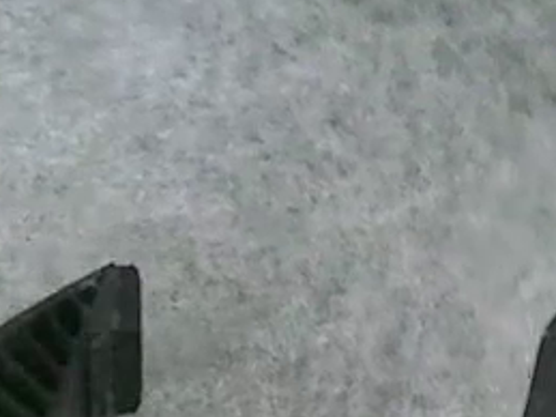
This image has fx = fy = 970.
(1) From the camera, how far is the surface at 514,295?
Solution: 26.2 cm
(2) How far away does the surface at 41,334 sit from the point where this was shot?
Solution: 11.5 cm
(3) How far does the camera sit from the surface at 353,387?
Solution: 26.5 cm
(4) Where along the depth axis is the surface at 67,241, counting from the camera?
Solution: 24.2 cm
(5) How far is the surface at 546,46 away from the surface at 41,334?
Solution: 16.9 cm
